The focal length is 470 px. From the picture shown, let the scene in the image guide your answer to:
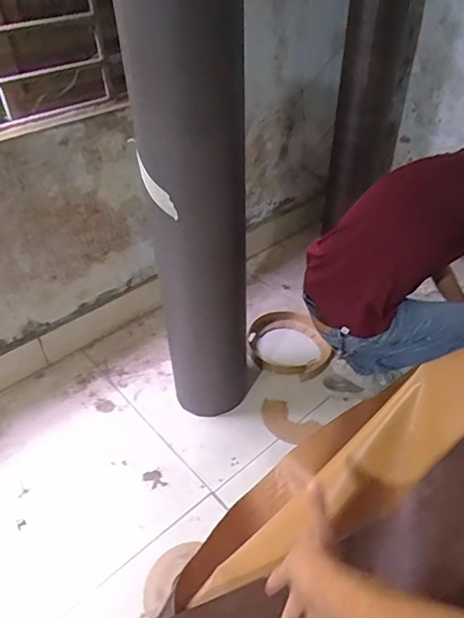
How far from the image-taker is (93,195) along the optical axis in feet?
5.364

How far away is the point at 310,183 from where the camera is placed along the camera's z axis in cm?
242.8

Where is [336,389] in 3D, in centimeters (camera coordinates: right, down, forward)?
(37.3, 28.8, 167.7)

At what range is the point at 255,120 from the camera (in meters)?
2.037

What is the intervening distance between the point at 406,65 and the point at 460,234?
1.216m

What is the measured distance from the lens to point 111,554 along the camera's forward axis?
1.257 m

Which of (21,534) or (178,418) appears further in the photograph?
(178,418)

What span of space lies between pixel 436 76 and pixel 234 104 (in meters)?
1.508

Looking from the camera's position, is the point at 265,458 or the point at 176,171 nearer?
the point at 176,171

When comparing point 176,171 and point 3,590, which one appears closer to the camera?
point 176,171

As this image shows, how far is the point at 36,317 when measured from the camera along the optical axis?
168.6 centimetres

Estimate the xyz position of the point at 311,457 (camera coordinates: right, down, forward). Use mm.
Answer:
(226, 421, 1331)

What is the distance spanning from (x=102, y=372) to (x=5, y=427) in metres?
0.372

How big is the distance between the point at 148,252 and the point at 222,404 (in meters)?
0.696

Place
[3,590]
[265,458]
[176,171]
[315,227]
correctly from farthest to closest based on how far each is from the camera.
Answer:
[315,227]
[265,458]
[3,590]
[176,171]

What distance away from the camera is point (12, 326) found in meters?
1.632

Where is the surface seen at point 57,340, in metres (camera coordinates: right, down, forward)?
(-0.654, 0.120, 1.771)

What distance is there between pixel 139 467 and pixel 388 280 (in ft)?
3.033

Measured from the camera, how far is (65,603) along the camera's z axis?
1172 millimetres

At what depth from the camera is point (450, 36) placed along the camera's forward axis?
2.040 metres

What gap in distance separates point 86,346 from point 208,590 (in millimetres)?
1215

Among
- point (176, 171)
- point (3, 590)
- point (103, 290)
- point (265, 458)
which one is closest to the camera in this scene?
point (176, 171)

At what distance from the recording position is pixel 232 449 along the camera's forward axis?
150.0cm
